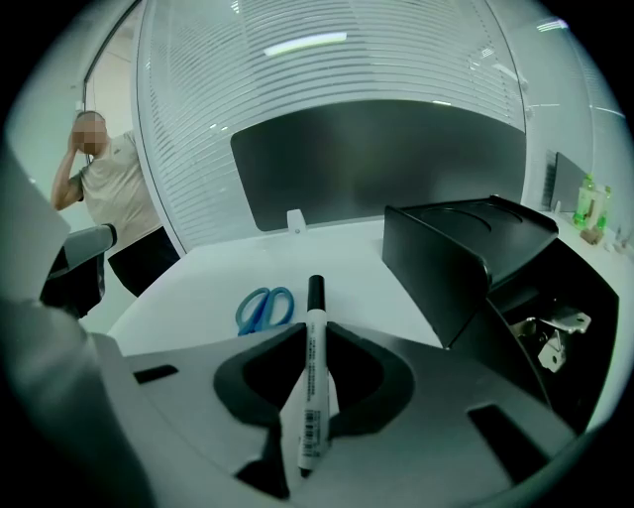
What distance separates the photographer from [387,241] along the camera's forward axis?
0.18 metres

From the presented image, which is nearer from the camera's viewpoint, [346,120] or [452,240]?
[452,240]

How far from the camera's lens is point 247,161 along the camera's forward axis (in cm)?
27.9

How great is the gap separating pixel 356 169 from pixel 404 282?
9.20 inches

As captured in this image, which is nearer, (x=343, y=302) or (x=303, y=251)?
(x=343, y=302)

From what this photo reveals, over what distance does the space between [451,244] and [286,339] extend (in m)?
0.13

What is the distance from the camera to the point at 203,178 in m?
0.34

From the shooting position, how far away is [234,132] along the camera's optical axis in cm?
27.9

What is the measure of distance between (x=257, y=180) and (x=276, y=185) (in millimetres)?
47

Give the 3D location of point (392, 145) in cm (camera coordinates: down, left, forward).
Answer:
(-20.8, -15.2, 23.9)

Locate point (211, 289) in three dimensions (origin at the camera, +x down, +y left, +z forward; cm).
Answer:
(6.8, 18.3, 22.7)

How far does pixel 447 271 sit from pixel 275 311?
0.17 meters

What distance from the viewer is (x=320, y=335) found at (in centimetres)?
10.2

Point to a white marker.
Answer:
(314, 392)

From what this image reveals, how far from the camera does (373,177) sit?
0.28 metres

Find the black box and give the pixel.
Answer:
(466,263)

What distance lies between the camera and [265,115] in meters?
0.26

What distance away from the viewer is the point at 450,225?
0.13 meters

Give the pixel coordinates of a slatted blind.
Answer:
(298, 61)

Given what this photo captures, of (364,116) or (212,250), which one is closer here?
(364,116)

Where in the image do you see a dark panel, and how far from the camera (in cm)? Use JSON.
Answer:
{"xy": [376, 160], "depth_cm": 25.9}

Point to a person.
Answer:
(104,193)
